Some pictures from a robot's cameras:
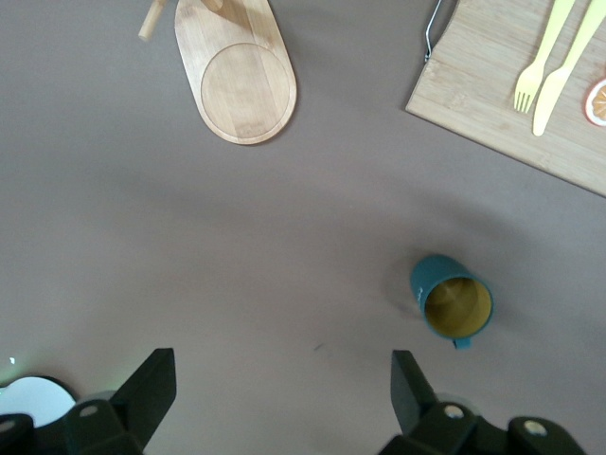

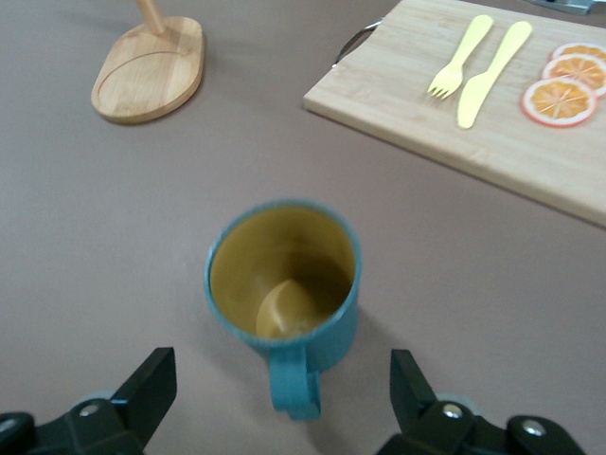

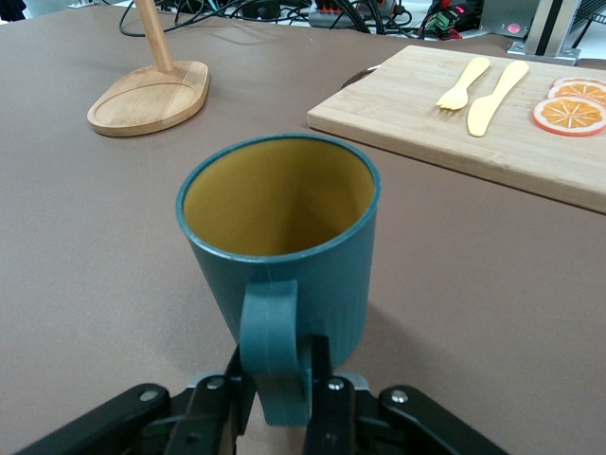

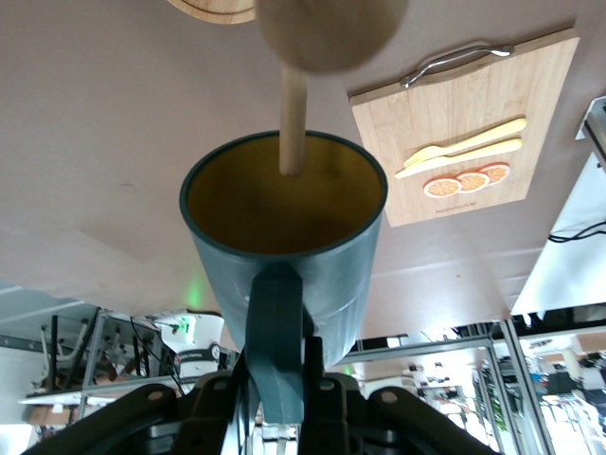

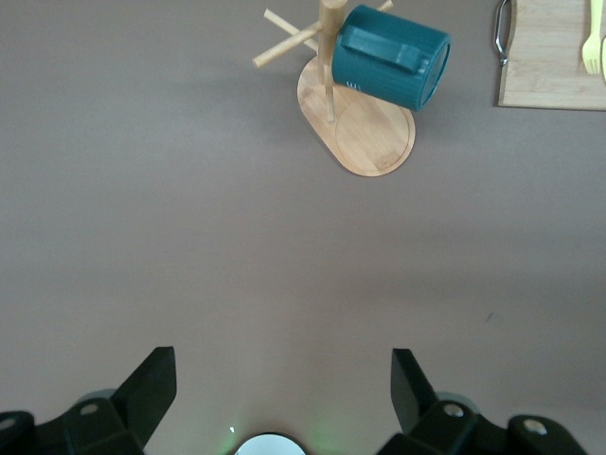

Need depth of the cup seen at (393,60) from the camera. approx. 33.4 cm
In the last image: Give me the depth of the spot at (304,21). approx. 57.6 cm
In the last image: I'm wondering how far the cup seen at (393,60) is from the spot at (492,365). approx. 57.9 cm
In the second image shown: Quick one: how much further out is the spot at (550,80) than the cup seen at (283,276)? approx. 7.7 cm
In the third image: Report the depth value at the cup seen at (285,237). approx. 20.0 cm
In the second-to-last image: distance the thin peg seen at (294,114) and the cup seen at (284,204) approx. 6.1 cm
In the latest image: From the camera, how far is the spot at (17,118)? approx. 60.8 cm
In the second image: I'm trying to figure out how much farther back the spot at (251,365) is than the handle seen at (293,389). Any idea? approx. 8.8 cm
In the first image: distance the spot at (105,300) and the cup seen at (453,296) approx. 52.6 cm
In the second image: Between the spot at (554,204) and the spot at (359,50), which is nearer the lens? the spot at (554,204)
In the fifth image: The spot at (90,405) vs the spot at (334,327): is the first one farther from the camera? no
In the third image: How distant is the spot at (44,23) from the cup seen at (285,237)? approx. 107.2 cm
